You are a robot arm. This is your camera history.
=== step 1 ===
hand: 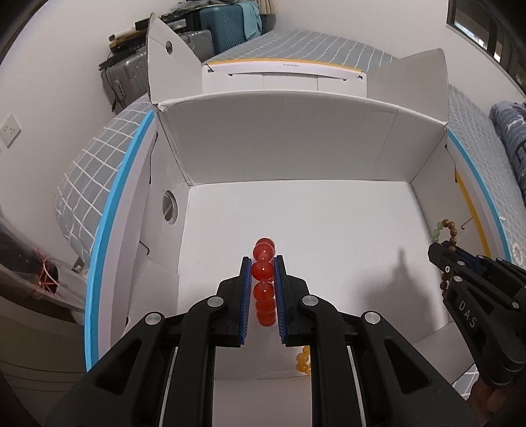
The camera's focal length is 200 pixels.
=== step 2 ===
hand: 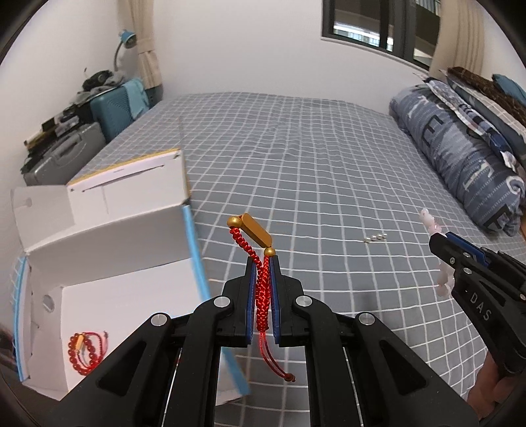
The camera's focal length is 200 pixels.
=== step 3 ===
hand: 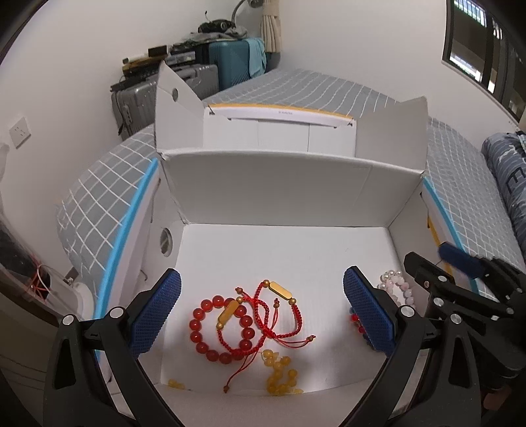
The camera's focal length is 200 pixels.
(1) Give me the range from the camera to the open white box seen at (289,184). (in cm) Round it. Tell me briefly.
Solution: Close to 23 centimeters.
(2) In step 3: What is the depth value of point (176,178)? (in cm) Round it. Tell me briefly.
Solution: About 21 centimeters from the camera.
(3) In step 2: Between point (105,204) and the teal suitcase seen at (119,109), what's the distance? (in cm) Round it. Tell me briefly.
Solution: Roughly 73 centimeters in a straight line.
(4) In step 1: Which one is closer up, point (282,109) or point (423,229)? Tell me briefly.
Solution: Going with point (282,109).
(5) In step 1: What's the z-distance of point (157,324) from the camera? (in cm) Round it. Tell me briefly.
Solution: 6 centimeters, roughly.
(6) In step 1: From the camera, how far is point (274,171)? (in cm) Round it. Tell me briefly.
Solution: Approximately 24 centimeters.
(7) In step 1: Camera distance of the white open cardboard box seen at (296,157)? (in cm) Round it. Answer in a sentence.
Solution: The white open cardboard box seen at (296,157) sits about 22 centimeters away.
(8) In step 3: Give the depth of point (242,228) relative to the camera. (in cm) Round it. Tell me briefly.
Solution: Estimated at 28 centimeters.
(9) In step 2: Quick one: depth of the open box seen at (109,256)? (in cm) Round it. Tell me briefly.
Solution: Around 25 centimeters.
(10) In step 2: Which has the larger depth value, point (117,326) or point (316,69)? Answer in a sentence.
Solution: Point (316,69) is farther.
